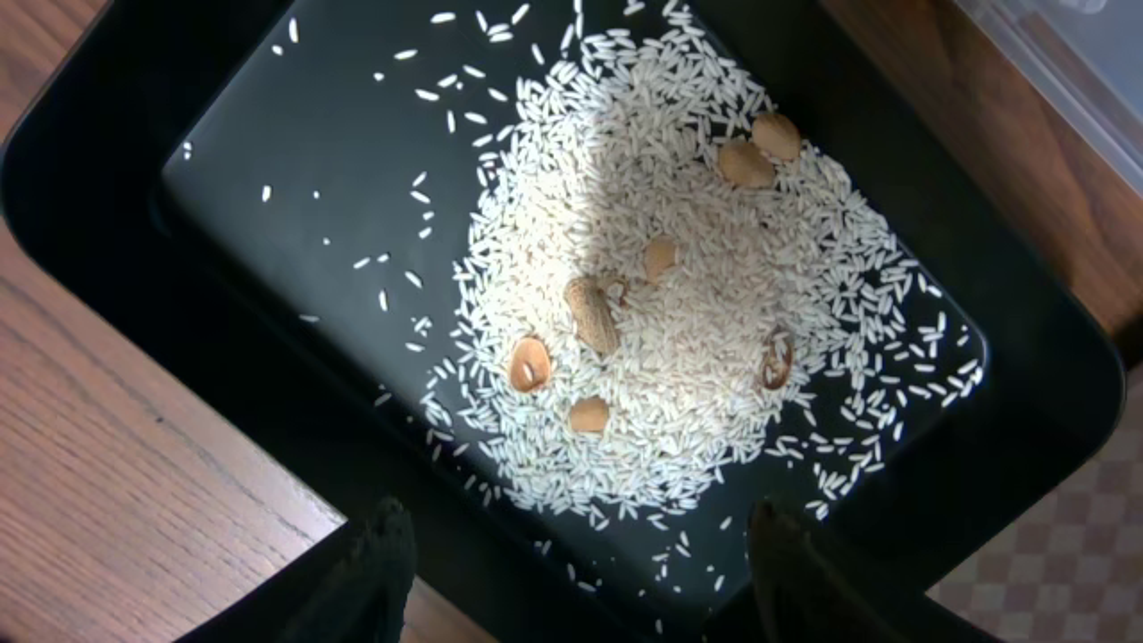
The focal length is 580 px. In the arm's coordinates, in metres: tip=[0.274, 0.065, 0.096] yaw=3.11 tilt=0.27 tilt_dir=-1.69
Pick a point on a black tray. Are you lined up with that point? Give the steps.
Black tray: pixel (152, 65)
Where the gripper would land: (565, 365)
Gap right in the image ≈ -0.113 m
Gap up in the image ≈ 0.088 m
Image right, in the arm's axes = (cos(yaw), sin(yaw)) = (cos(3.11), sin(3.11)) = (-1.000, 0.032)
Image up, in the arm's axes = (-sin(yaw), cos(yaw)) = (-0.032, -1.000)
Move = gap right × image right + gap up × image up = -0.113 × (-1.000, 0.032) + 0.088 × (-0.032, -1.000) = (0.110, -0.092) m
Goal = tip + move = (0.274, 0.065) + (0.110, -0.092) = (0.384, -0.027) m
Distance to move = √(0.110² + (-0.092)²) = 0.143 m
Lined up (within 0.02 m)? 0.143 ≥ 0.02, so no
